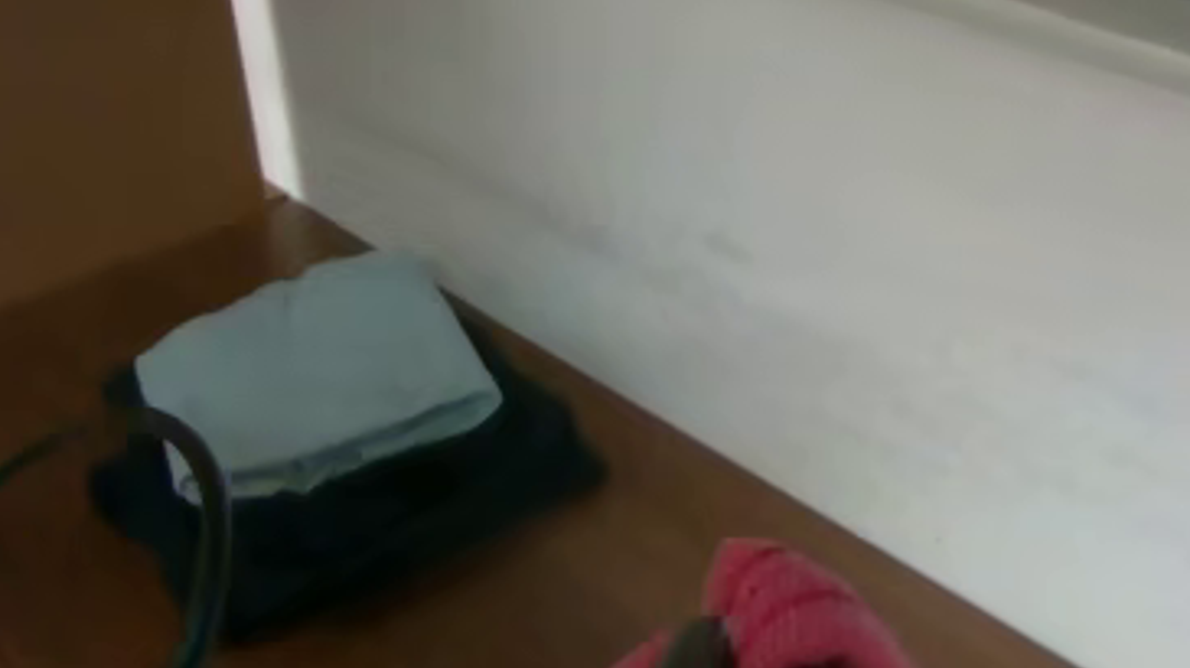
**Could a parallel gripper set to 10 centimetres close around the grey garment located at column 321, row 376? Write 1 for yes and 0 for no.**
0

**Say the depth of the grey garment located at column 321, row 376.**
about 27.5 inches

